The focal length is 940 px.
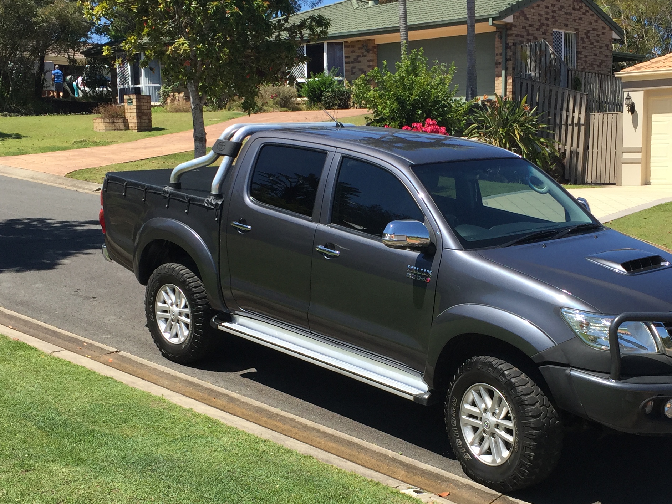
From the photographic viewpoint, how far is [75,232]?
46.6 feet

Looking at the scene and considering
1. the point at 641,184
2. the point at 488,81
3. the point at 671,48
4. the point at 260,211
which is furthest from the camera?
the point at 671,48

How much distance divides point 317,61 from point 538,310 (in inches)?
1316

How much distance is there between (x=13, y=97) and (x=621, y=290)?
121 feet

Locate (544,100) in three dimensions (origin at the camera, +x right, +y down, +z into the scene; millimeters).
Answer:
(4839, -3508, 21933)

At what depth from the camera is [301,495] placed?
495 cm

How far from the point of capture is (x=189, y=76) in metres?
19.9

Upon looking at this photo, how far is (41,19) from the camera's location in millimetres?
38051

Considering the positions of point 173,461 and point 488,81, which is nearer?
point 173,461

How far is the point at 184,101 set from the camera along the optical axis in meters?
38.2

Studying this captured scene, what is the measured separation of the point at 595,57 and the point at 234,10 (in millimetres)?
22108

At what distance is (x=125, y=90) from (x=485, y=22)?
20.6 meters

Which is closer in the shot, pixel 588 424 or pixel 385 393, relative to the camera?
pixel 588 424

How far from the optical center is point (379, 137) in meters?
7.00

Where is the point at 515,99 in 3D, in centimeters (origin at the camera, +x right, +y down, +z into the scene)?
(404, -341, 2122)

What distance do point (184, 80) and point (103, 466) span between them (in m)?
15.7

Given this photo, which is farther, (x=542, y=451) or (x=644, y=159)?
(x=644, y=159)

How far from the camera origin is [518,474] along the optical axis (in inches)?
209

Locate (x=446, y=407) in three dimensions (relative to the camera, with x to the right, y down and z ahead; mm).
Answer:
(682, 961, 5742)

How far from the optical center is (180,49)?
18.9 m

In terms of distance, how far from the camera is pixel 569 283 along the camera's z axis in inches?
210

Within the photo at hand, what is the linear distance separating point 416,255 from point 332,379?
2.07m

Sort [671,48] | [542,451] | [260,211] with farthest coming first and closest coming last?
[671,48]
[260,211]
[542,451]
